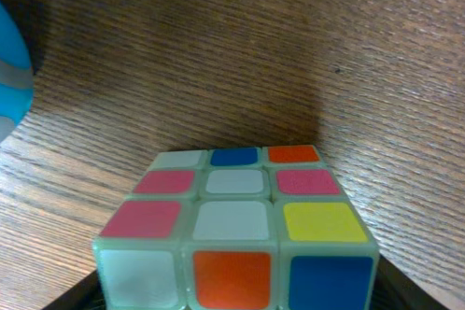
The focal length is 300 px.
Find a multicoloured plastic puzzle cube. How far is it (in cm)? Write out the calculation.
Pixel: (234, 240)
Endpoints: (95, 239), (370, 234)
Apparent span = √((370 - 95)² + (239 - 234)²) = 275 px
Physical span ≈ 5.8 cm
Depth = focal length · physical span / apparent span = 300 · 5.8 / 275 = 6.3 cm
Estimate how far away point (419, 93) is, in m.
0.098
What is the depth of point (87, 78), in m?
0.107
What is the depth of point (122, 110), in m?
0.110
